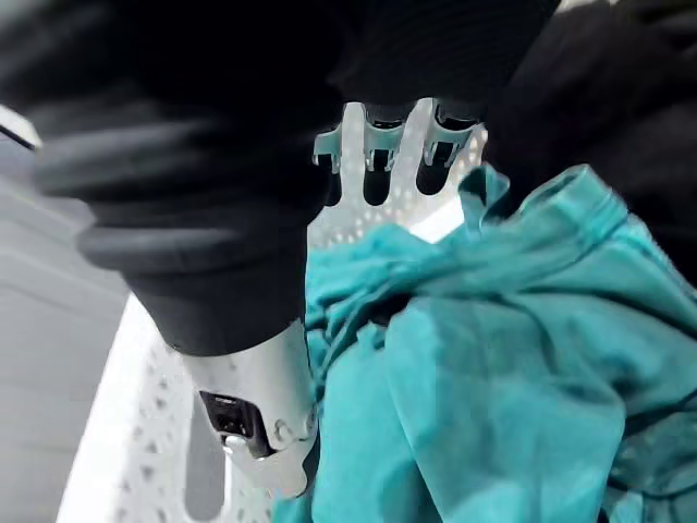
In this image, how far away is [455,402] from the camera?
0.386 ft

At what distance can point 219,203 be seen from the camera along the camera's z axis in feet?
0.16

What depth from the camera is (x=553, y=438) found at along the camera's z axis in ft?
0.35

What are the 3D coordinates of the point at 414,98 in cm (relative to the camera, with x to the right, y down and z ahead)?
(1.6, -3.8, 7.1)

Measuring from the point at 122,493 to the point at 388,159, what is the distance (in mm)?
220

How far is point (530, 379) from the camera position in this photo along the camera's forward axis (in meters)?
0.12

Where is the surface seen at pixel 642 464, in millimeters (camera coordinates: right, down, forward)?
(93, 58, 98)

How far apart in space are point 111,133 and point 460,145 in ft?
0.41

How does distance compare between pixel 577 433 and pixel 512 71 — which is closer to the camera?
pixel 512 71

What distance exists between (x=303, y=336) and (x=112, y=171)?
0.151ft

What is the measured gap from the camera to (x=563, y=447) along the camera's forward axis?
0.10m

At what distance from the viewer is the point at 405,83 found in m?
0.06

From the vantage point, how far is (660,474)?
9.4 centimetres

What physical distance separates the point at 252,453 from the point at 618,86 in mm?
205

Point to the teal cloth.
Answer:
[500,369]

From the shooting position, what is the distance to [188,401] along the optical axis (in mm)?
237

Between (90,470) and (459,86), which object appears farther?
(90,470)

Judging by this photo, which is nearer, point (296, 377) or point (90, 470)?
point (296, 377)
